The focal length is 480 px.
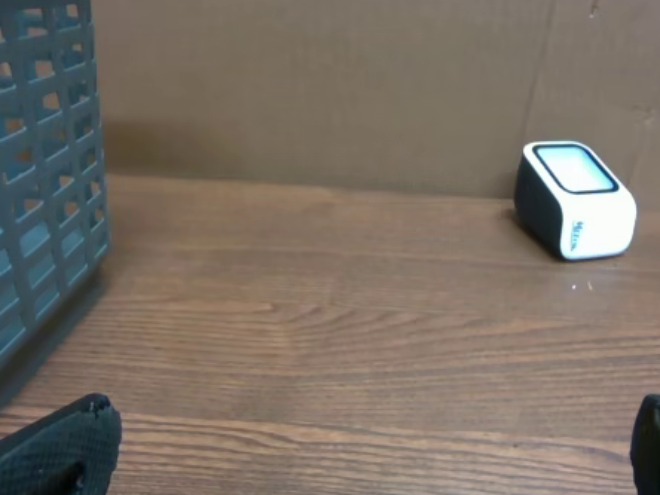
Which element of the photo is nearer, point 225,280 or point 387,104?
point 225,280

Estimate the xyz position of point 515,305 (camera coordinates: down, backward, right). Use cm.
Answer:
(5.1, -41.2, 16.3)

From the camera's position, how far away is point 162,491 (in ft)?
0.88

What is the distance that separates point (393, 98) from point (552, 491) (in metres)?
0.45

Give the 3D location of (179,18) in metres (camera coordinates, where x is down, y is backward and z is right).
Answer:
(-0.262, -0.567, -0.171)

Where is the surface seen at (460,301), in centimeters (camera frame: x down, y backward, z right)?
(4.7, -41.9, 11.5)

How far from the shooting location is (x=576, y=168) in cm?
48.9

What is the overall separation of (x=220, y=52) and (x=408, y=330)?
1.318ft

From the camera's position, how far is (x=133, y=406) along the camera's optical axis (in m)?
0.32

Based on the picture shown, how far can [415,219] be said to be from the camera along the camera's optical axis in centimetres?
55.5

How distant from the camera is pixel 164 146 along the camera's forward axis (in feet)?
2.11

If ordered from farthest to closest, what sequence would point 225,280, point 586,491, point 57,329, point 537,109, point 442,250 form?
point 537,109
point 442,250
point 225,280
point 57,329
point 586,491

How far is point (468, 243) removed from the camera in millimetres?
507

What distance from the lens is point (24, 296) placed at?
0.31 m

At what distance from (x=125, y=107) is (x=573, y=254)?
55.5 cm

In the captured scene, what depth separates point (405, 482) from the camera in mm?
269

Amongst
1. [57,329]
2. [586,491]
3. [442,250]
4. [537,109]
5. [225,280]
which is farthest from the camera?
[537,109]

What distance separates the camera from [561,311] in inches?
15.89

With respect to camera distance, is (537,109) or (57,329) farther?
(537,109)

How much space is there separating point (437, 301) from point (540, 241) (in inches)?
6.80

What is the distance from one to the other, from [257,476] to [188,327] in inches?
5.84

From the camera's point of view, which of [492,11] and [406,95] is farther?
[406,95]

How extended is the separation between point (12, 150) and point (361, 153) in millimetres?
406
